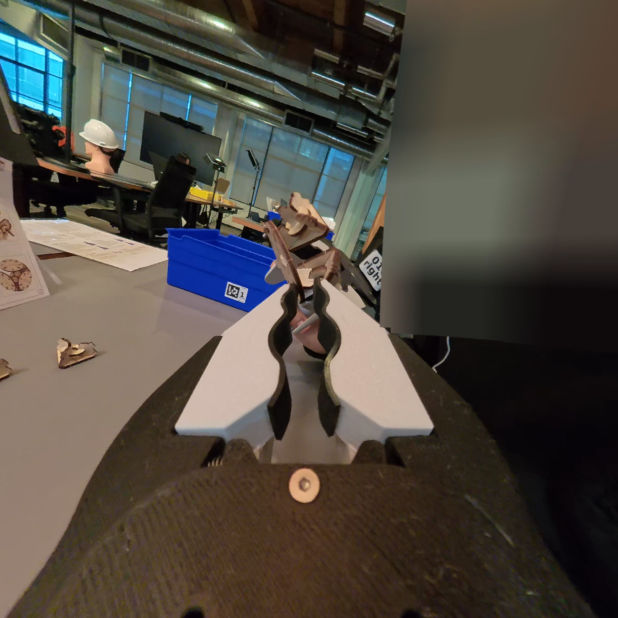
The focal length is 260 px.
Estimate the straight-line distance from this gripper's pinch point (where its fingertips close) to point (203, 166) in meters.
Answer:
5.906

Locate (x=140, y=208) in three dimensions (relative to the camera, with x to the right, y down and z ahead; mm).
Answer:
(-1792, -1072, 2762)

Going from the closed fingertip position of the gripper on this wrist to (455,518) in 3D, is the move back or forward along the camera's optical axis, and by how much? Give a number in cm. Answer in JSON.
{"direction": "back", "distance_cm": 10.7}

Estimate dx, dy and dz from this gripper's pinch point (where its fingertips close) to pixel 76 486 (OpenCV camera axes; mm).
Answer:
(-143, 124, 6)

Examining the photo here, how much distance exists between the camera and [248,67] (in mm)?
4109

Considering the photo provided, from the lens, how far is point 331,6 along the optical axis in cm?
291.3

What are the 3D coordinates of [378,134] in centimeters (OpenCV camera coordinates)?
(131.6, -332.9, 494.3)

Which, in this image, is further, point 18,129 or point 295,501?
point 18,129

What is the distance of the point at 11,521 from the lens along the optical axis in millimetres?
137

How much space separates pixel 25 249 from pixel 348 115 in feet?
17.444

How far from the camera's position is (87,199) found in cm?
220.4

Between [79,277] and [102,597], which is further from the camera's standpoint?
[79,277]

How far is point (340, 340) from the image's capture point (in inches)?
3.63

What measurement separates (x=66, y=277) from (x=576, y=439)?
1.988 feet

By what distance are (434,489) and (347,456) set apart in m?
0.229

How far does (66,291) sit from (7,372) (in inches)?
7.31

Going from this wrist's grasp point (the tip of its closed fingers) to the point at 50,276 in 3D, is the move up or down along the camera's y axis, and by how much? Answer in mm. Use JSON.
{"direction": "up", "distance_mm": 32}

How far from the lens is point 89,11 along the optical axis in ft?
12.813

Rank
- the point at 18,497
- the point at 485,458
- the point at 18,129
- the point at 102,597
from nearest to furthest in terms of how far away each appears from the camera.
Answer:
1. the point at 102,597
2. the point at 485,458
3. the point at 18,497
4. the point at 18,129

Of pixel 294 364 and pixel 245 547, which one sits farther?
pixel 294 364

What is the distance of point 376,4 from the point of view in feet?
7.226

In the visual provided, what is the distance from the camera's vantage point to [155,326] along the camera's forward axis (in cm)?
34.9

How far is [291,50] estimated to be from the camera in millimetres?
3687

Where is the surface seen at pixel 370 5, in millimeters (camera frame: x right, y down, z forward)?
(520, -2555, 2186)

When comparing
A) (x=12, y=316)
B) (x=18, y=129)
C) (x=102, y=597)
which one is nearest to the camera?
(x=102, y=597)

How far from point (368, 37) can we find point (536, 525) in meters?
4.518
